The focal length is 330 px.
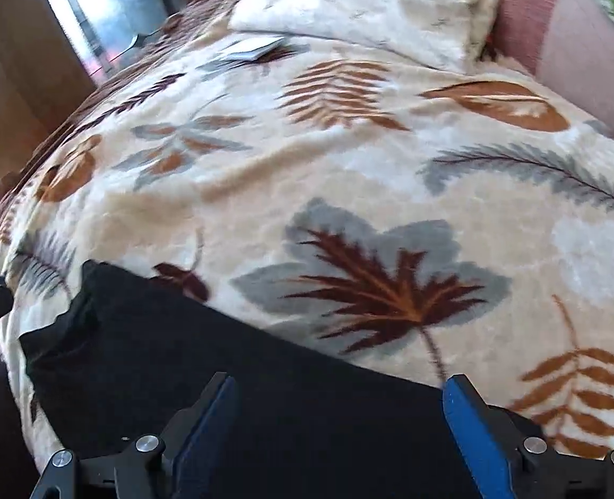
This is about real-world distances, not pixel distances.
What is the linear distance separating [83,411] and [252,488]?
0.125m

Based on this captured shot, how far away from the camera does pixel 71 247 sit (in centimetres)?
25.3

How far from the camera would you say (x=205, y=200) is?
252 millimetres

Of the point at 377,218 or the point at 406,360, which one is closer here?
the point at 406,360

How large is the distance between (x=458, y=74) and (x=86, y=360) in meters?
0.451

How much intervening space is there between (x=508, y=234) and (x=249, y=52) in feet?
1.265

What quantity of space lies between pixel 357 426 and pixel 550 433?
120mm

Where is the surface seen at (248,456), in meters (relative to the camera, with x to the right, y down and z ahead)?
(-0.033, 0.105, 0.141)

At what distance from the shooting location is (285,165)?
0.260 m

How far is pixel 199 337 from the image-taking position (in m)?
0.178

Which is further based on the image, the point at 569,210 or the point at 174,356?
the point at 569,210

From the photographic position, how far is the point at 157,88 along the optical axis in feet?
1.368

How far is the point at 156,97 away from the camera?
0.383 m

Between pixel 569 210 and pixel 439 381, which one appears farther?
pixel 569 210

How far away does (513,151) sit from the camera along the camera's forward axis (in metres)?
0.243

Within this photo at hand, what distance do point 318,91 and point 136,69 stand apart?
39.8 centimetres

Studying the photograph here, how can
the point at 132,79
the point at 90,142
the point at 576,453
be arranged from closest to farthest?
the point at 576,453 → the point at 90,142 → the point at 132,79

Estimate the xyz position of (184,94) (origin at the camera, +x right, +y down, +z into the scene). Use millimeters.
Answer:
(-162, -206, 373)

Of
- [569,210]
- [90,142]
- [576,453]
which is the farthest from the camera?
[90,142]

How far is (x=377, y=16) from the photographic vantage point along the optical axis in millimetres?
328

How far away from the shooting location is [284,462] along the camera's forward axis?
0.452 feet

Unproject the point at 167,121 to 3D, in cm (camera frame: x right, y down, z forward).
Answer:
(-16.5, -15.3, 34.0)

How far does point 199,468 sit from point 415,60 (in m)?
0.423
